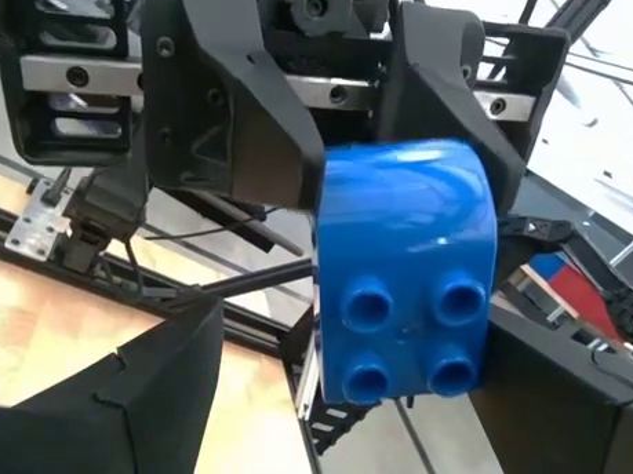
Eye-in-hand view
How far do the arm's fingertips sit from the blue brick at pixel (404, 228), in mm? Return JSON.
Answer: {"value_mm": 37}
